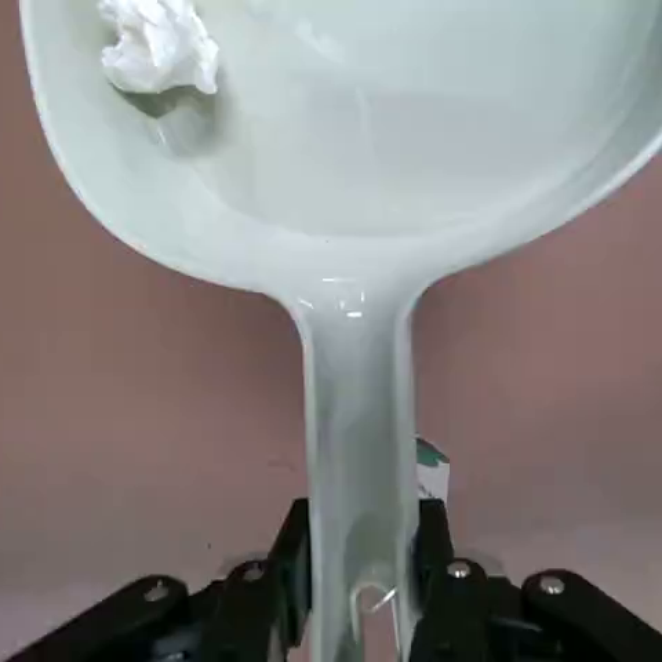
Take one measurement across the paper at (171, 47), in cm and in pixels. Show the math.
Real span ~ 3.8 cm
Opposite edges: (106, 47), (217, 47)
Apparent span = 217 - 106 = 111 px
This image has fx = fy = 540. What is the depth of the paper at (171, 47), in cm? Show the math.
Depth = focal length * real span / apparent span = 540 * 3.8 / 111 = 18.5 cm
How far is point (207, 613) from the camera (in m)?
0.098
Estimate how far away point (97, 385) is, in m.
0.417
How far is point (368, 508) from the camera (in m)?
0.137
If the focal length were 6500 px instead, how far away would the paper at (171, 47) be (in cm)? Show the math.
Depth = focal length * real span / apparent span = 6500 * 3.8 / 111 = 222.5 cm
